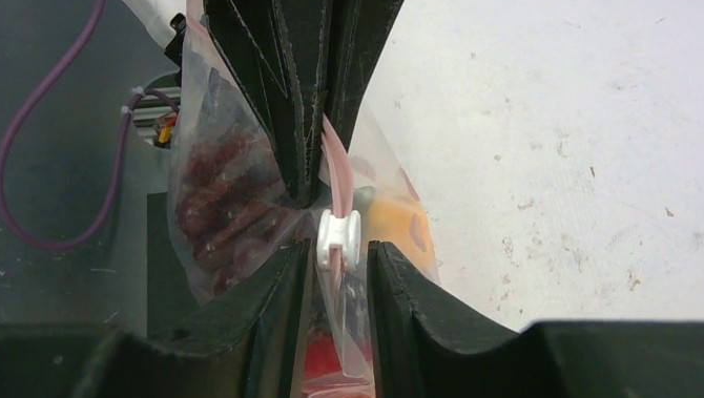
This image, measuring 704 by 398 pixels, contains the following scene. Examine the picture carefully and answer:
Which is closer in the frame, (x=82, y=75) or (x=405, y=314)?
(x=405, y=314)

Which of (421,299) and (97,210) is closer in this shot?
(421,299)

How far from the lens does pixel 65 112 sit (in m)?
0.49

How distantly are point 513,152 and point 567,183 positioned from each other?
68 mm

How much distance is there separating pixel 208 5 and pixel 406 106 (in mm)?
388

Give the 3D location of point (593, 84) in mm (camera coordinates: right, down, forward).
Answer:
(294, -140, 553)

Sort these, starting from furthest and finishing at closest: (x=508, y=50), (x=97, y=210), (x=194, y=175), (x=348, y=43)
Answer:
1. (x=508, y=50)
2. (x=97, y=210)
3. (x=194, y=175)
4. (x=348, y=43)

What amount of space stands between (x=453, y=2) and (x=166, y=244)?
0.45m

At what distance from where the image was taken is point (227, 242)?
225 millimetres

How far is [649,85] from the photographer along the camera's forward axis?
1.831 ft

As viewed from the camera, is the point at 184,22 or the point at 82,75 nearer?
the point at 184,22

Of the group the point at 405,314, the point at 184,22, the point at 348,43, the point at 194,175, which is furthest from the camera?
the point at 184,22

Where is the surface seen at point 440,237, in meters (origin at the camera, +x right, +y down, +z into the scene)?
(0.092, 0.040, 0.474)

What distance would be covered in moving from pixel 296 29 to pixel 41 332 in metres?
0.11

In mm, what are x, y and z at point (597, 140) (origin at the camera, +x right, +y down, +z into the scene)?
(284, -68, 526)

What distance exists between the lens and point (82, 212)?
0.46 m

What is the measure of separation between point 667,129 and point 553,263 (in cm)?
23.3

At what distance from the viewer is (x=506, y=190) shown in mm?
497

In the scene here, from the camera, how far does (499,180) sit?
0.50m

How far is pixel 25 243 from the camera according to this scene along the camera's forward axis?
44.1 centimetres

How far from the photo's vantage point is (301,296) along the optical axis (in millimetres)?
119

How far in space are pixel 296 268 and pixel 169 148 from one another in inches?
16.37

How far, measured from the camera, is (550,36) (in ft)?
1.88
